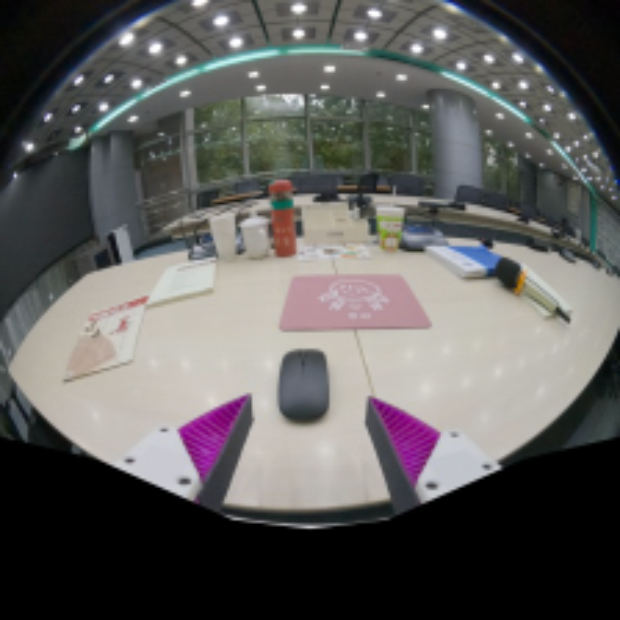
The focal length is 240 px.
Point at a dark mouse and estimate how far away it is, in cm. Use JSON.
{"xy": [305, 383], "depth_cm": 26.1}
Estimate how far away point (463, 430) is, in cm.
20.5
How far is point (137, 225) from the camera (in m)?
4.051
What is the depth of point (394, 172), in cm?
490.0
